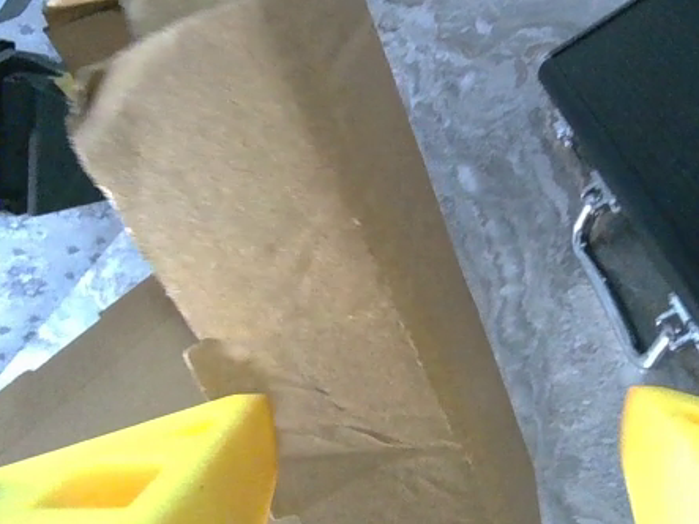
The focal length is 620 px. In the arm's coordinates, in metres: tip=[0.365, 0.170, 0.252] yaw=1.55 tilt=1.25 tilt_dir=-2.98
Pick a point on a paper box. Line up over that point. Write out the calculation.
Paper box: pixel (245, 138)
Where the gripper would land: (470, 435)
Error right in the picture ~ -0.005 m
Error up in the picture ~ 0.024 m
Picture right, in the arm's axes = (cos(yaw), sin(yaw)) = (cos(1.55), sin(1.55)) = (0.021, 1.000)
Picture up, in the arm's axes = (-sin(yaw), cos(yaw)) = (-1.000, 0.021)
Move = error right * picture right + error up * picture up = -0.005 * (0.021, 1.000) + 0.024 * (-1.000, 0.021) = (-0.024, -0.004) m
Target = tip + move = (0.365, 0.170) + (-0.024, -0.004) = (0.341, 0.166) m
Distance to move = sqrt((-0.024)**2 + (-0.004)**2) = 0.024 m
Lined up before moving (within 0.02 m)? 0.024 >= 0.02, so no
